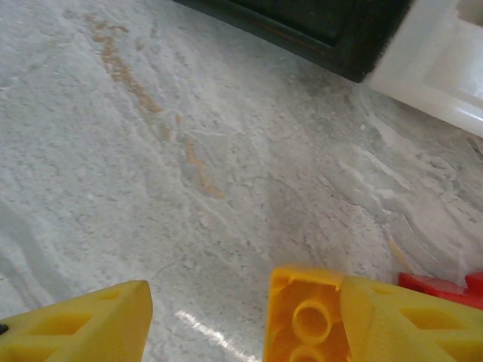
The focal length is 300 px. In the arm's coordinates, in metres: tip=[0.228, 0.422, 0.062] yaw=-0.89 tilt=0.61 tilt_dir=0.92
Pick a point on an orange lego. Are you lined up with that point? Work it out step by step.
Orange lego: at (306, 325)
Where the gripper would land, going straight down: (260, 272)
Gap right in the image ≈ 0.019 m
Gap up in the image ≈ -0.015 m
Image right, in the arm's axes = (cos(yaw), sin(yaw)) = (cos(-0.89), sin(-0.89)) = (0.629, -0.777)
Image up, in the arm's axes = (-sin(yaw), cos(yaw)) = (0.777, 0.629)
Move = gap right * image right + gap up * image up = 0.019 * (0.629, -0.777) + (-0.015) * (0.777, 0.629) = (0.000, -0.024) m
Goal = tip + move = (0.228, 0.422) + (0.000, -0.024) = (0.228, 0.398) m
Distance to move = sqrt(0.000^2 + (-0.024)^2) = 0.024 m
Lined up (within 0.02 m)? 0.024 >= 0.02, so no
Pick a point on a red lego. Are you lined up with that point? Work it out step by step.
Red lego: at (445, 286)
Where the gripper would land, going straight down: (260, 272)
Gap right in the image ≈ 0.071 m
Gap up in the image ≈ -0.002 m
Image right, in the arm's axes = (cos(yaw), sin(yaw)) = (cos(-0.89), sin(-0.89)) = (0.629, -0.777)
Image up, in the arm's axes = (-sin(yaw), cos(yaw)) = (0.777, 0.629)
Move = gap right * image right + gap up * image up = 0.071 * (0.629, -0.777) + (-0.002) * (0.777, 0.629) = (0.043, -0.056) m
Goal = tip + move = (0.228, 0.422) + (0.043, -0.056) = (0.271, 0.366) m
Distance to move = sqrt(0.043^2 + (-0.056)^2) = 0.071 m
Lined up (within 0.02 m)? 0.071 >= 0.02, so no
